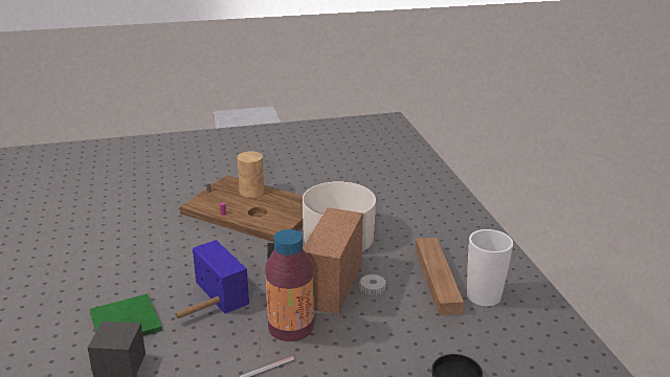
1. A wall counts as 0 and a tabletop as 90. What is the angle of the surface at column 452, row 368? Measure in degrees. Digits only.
90
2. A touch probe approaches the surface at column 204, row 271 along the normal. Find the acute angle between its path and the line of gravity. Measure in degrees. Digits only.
90
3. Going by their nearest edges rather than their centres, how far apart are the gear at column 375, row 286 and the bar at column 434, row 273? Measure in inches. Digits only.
2
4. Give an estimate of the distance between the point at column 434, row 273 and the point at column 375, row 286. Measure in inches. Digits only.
3
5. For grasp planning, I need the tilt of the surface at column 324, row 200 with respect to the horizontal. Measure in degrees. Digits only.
89
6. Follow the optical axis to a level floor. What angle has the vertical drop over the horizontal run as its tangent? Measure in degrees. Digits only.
28
